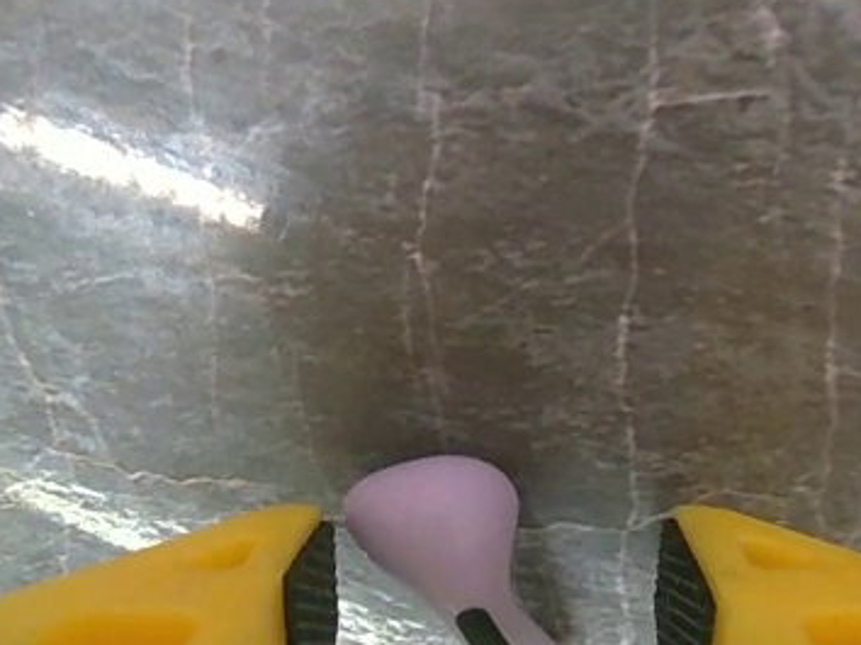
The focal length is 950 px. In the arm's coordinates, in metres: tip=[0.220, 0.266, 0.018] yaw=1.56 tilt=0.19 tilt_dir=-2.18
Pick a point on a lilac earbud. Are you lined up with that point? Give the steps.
Lilac earbud: pixel (431, 517)
Spot straight below the gripper: (497, 549)
Offset right in the picture ~ -0.006 m
Offset up in the picture ~ 0.008 m
Picture right, in the arm's axes = (cos(yaw), sin(yaw)) = (cos(1.56), sin(1.56)) = (0.011, 1.000)
Picture up, in the arm's axes = (-sin(yaw), cos(yaw)) = (-1.000, 0.011)
Move = offset right * picture right + offset up * picture up = -0.006 * (0.011, 1.000) + 0.008 * (-1.000, 0.011) = (-0.008, -0.006) m
New position = tip + move = (0.220, 0.266) + (-0.008, -0.006) = (0.212, 0.260) m
Distance to move = sqrt((-0.008)**2 + (-0.006)**2) = 0.010 m
Lined up (within 0.02 m)? 0.010 < 0.02, so yes
